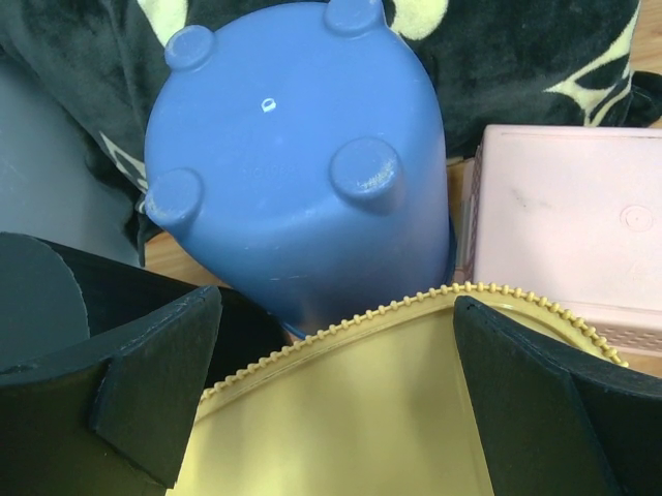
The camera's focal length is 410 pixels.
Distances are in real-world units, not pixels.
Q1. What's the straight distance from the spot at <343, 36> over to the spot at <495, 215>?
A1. 22.0 cm.

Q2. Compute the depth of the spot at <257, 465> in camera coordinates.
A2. 16.3 cm.

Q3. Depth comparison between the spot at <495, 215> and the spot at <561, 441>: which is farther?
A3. The spot at <495, 215>.

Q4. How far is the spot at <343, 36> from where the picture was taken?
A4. 24.4 cm.

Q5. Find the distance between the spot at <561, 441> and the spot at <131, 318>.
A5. 24.6 cm.

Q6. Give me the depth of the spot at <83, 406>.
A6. 7.2 cm.

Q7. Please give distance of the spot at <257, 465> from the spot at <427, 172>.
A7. 17.7 cm.

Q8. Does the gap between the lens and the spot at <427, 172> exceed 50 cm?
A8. No.

